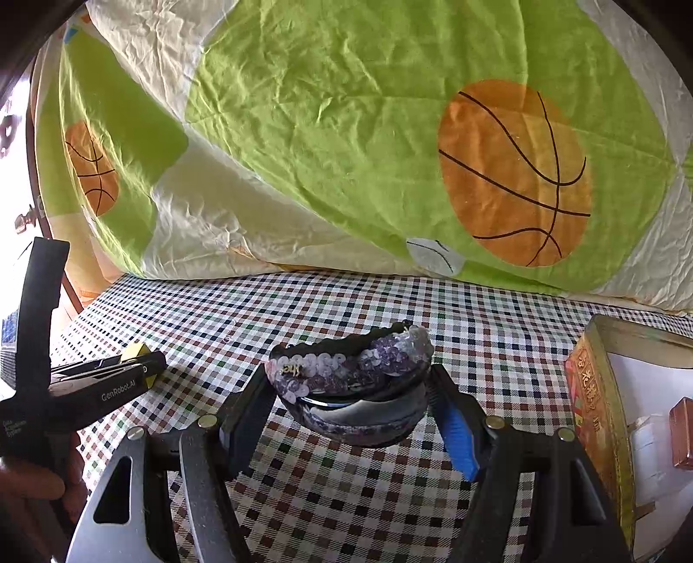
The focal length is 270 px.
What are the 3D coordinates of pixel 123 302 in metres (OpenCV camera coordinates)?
(-0.327, 0.007, 0.283)

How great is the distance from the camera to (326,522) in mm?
104

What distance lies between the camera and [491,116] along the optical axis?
0.458 feet

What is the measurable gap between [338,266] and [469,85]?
21.8 cm

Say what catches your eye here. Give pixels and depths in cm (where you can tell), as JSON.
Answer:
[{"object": "small brown block", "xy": [682, 433]}, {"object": "yellow cube", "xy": [135, 350], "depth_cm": 17.4}, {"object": "purple sequined hair clip", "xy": [351, 368], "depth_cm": 9.6}, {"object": "open box", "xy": [607, 416]}]

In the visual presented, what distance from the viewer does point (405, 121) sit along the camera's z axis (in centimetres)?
15.8

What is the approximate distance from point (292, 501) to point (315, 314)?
16.5 centimetres

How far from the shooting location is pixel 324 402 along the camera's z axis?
0.09m

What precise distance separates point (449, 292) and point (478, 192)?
113 mm

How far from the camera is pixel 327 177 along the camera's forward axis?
204 mm

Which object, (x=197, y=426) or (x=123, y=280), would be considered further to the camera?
(x=123, y=280)

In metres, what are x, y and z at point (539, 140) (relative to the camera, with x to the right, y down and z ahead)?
(0.146, -0.122, 0.139)

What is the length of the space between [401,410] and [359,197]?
0.576 feet

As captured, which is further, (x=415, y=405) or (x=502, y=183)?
(x=502, y=183)

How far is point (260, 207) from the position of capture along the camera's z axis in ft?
0.81

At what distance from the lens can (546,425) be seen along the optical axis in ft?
0.44

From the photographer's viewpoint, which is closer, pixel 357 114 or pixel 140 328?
pixel 357 114

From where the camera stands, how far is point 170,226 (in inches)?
10.18
